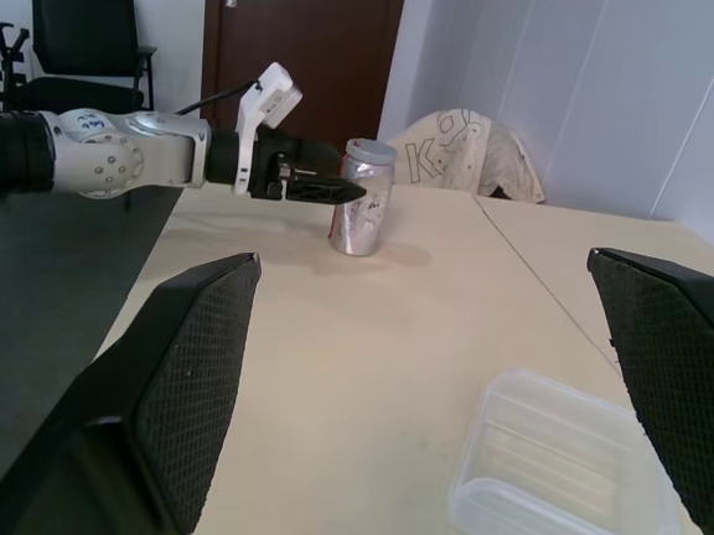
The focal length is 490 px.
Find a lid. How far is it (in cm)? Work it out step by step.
Pixel: (373, 151)
Opposite edges: (347, 146), (395, 158)
Apparent size = sqrt((395 - 347)^2 + (158 - 146)^2) = 49 px
Physical size ≈ 4.7 cm
Distance = focal length * physical size / apparent size = 490 * 4.7 / 49 = 47.0 cm
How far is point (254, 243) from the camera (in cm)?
47.3
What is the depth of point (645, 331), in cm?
8.2
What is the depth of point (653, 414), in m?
0.080
